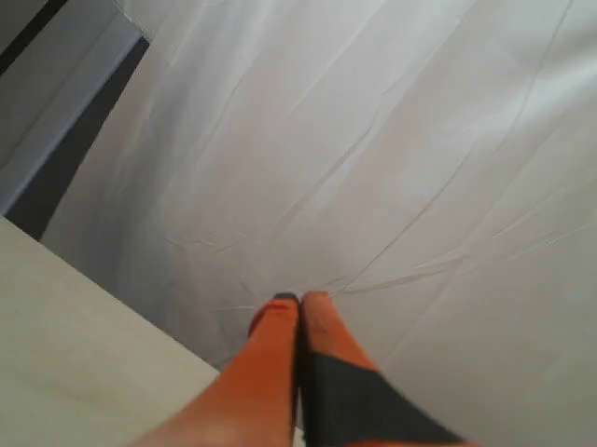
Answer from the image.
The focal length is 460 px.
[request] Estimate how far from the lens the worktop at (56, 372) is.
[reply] 490 millimetres.
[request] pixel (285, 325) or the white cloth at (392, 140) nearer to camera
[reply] Pixel (285, 325).
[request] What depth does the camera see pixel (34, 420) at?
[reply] 423 millimetres.
